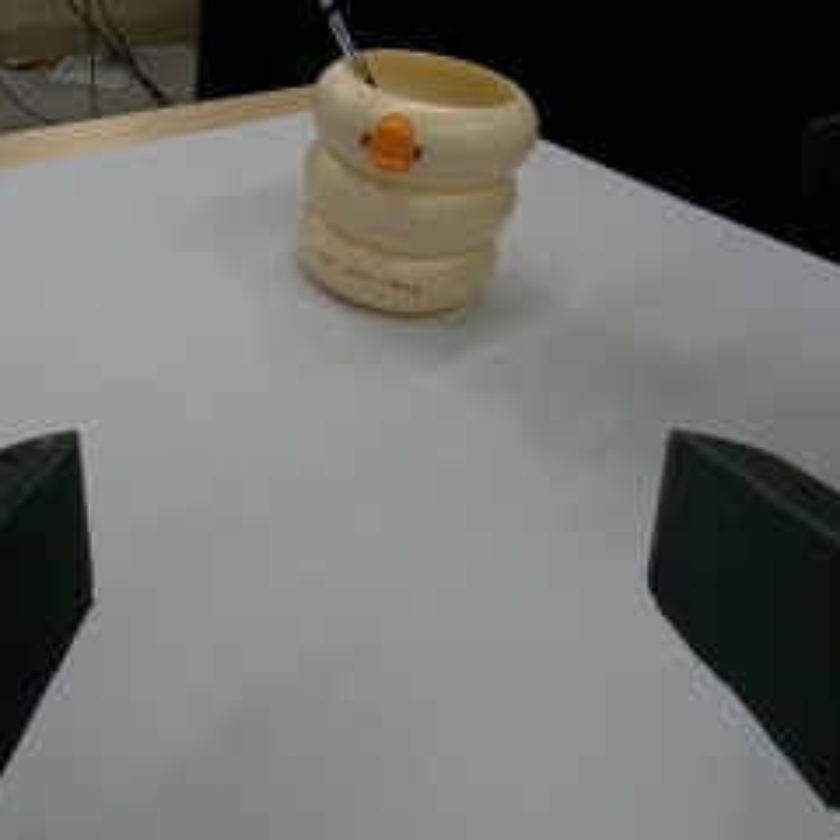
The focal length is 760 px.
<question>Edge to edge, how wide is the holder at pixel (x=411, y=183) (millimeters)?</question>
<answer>96 mm</answer>
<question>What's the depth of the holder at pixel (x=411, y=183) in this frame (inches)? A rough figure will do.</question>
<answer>13 in</answer>
